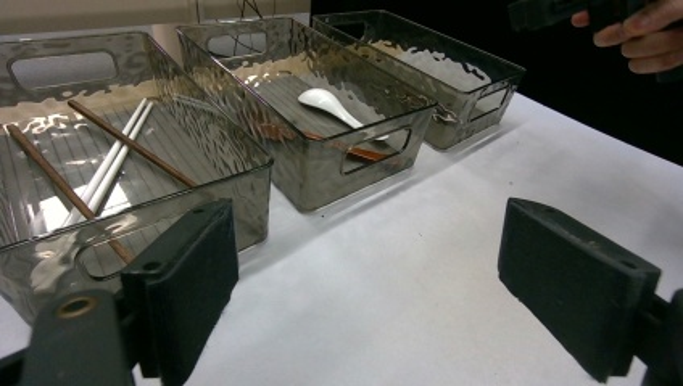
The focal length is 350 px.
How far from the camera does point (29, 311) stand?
0.18m

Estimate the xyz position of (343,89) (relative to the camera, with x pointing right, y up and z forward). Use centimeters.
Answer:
(0.3, 12.9, 43.3)

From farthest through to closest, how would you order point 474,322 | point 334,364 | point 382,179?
1. point 382,179
2. point 474,322
3. point 334,364

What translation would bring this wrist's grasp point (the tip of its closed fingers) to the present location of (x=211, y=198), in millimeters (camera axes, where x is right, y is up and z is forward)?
(-88, 4, 97)

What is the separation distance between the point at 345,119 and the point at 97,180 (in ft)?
0.83

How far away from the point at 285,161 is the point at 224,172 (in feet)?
0.20

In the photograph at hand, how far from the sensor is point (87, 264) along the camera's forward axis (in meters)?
0.23

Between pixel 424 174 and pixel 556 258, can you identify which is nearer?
pixel 556 258

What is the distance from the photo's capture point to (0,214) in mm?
233

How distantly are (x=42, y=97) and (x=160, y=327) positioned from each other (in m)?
0.40

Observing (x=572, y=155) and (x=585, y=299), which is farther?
(x=572, y=155)

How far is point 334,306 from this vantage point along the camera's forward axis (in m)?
0.24

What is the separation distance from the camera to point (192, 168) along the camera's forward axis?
0.32 metres

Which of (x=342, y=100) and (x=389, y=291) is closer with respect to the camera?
(x=389, y=291)

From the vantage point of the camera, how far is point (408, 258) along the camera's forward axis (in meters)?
0.28

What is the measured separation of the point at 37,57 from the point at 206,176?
0.617 feet

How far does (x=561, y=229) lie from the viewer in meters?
0.08

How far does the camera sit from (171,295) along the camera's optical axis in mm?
62

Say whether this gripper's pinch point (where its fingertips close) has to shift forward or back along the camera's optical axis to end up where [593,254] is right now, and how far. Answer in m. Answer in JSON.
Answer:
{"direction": "back", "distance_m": 0.046}

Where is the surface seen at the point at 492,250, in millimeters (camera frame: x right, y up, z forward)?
(132, -50, 306)

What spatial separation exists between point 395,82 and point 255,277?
0.24m

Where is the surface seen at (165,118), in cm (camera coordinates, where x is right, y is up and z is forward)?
(-18.9, 8.1, 37.4)

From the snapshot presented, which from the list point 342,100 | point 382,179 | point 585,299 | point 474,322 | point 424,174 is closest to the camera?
point 585,299

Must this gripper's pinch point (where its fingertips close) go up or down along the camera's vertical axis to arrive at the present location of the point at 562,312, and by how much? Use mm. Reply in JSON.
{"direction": "down", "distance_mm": 19}

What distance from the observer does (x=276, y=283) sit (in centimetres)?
24.8

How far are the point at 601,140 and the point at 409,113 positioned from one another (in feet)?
1.22

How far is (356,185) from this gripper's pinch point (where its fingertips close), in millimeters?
212
